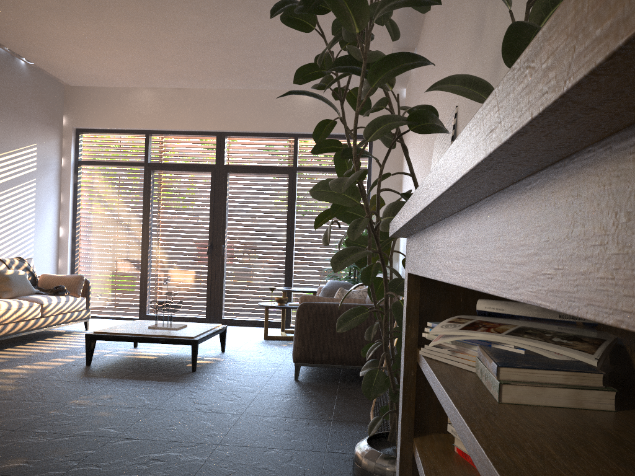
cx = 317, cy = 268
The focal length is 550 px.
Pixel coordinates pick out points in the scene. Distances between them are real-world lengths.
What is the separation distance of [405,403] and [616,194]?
121 centimetres

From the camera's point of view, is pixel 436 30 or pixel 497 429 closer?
pixel 497 429

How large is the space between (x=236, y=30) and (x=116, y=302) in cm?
467

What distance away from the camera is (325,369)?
5.28 meters

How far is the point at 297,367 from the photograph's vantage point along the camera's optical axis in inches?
188

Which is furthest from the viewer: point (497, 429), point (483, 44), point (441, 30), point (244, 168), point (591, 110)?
point (244, 168)

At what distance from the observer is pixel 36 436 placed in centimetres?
309

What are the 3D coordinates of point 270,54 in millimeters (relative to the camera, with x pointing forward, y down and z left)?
(6393, -2492, 545)

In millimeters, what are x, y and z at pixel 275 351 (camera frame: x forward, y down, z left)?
(6201, 937, 473)

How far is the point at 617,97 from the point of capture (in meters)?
0.21

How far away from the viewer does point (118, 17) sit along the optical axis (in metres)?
5.56

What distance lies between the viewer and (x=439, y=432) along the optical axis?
1455 mm

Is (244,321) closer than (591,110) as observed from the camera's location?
No

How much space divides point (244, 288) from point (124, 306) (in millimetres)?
1908

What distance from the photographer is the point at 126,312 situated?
8.49m

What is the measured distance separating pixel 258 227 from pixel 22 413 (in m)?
5.16

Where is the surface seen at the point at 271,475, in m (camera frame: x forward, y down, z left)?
(2.67, 1.01, 0.22)

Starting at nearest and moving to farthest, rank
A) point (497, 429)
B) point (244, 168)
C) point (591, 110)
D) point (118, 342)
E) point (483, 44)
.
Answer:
point (591, 110), point (497, 429), point (483, 44), point (118, 342), point (244, 168)

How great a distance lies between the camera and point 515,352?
1037 mm

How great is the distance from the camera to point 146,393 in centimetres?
410

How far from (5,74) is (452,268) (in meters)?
7.90

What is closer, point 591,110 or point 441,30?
point 591,110

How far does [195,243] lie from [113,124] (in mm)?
2178
